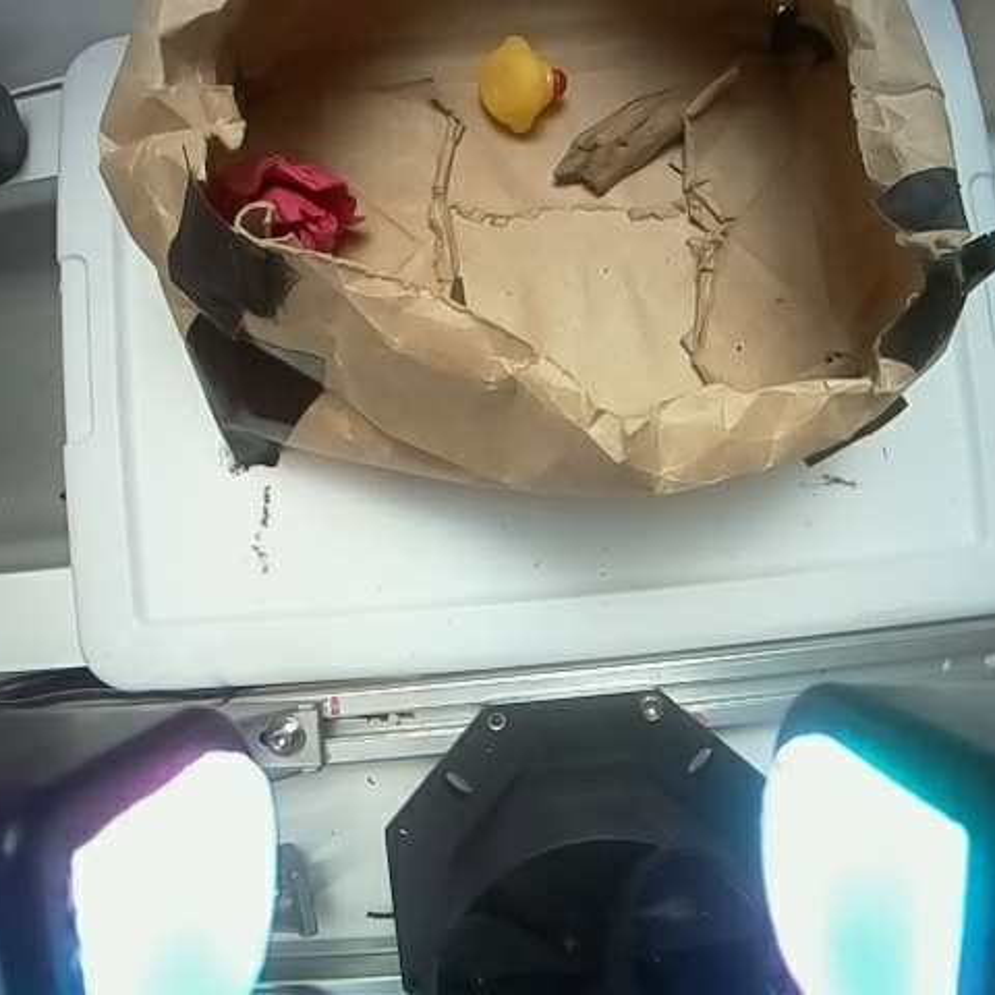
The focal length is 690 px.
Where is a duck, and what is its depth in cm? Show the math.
Location: (521, 86)
Edges: (485, 57), (544, 112)
Size in the image = √((544 − 485)² + (112 − 57)²) = 81 px
True size ≈ 3.4 cm
Depth = focal length × true size ÷ size in the image = 690 × 3.4 ÷ 81 = 29.0 cm
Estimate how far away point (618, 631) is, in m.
0.28
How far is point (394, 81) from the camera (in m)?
0.29
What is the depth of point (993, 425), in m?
0.28
